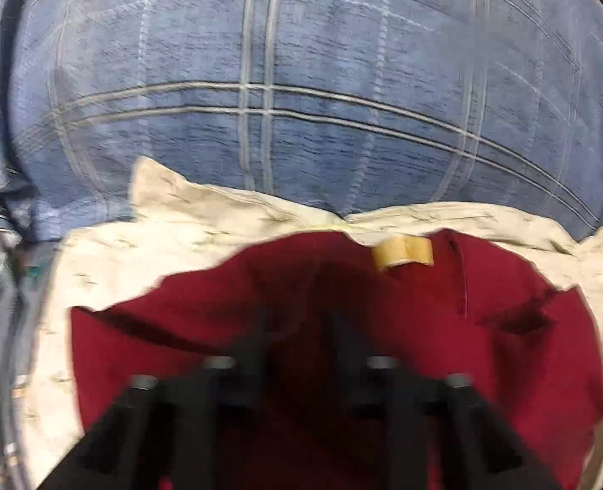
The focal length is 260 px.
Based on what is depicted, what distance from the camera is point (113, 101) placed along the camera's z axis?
11.6 centimetres

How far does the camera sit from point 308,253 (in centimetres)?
14.7

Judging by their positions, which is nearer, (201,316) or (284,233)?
(201,316)

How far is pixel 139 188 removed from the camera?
0.477 ft

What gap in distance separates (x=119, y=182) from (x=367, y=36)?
0.648ft

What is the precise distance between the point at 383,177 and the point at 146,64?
177mm

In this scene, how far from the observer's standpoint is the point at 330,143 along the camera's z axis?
15.4 cm

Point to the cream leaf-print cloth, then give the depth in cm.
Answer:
[229,224], 16.3 cm

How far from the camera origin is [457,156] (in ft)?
0.52

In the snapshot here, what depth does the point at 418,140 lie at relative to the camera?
15.4cm

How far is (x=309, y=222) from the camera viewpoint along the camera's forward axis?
0.599 ft

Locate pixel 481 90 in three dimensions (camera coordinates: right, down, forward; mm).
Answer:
(133, -114, 130)

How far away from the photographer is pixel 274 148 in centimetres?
15.3

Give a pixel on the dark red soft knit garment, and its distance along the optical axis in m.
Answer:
(418, 329), 0.126 m

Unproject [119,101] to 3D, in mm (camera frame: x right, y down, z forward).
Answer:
(-118, -94, 117)

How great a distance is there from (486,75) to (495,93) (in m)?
0.02

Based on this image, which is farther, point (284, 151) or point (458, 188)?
point (458, 188)

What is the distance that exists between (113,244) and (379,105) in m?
0.21

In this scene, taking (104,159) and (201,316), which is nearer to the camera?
(201,316)
